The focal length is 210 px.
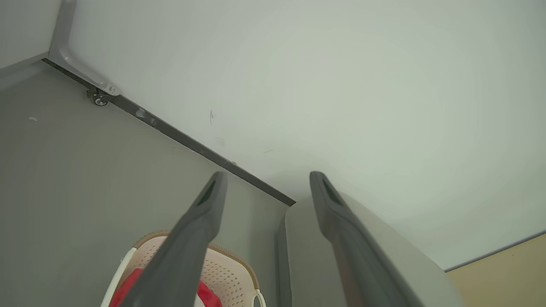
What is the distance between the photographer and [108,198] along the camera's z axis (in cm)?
53.8

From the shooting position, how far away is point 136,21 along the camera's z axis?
58.6 centimetres

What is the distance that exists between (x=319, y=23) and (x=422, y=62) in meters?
0.373

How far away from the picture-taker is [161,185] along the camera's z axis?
67.2cm

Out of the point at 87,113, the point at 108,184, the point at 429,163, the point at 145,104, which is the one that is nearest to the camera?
the point at 108,184

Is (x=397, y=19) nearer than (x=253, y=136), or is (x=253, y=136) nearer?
(x=397, y=19)

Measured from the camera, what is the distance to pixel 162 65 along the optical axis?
0.665 metres

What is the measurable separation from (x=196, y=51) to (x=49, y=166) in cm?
50.2

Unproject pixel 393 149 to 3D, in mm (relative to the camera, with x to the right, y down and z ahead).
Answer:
(530, -59, 907)

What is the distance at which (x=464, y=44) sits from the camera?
2.071 ft

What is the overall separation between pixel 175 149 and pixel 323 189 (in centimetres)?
82.5

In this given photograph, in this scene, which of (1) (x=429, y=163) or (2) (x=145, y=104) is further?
(1) (x=429, y=163)

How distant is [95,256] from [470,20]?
1.201 m

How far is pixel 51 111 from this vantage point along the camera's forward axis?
55.3 centimetres

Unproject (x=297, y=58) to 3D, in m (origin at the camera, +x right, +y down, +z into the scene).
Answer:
(0.080, -0.344, 0.674)

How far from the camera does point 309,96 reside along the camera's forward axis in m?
0.754

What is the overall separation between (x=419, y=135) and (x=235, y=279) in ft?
2.912

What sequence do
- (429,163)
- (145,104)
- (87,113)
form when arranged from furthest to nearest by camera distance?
(429,163) → (145,104) → (87,113)

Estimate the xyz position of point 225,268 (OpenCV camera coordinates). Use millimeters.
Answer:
(-121, 267, 523)

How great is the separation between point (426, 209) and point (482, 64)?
828 mm

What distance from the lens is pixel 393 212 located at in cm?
119.7

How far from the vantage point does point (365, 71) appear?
0.698 m

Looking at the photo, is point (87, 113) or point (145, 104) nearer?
point (87, 113)
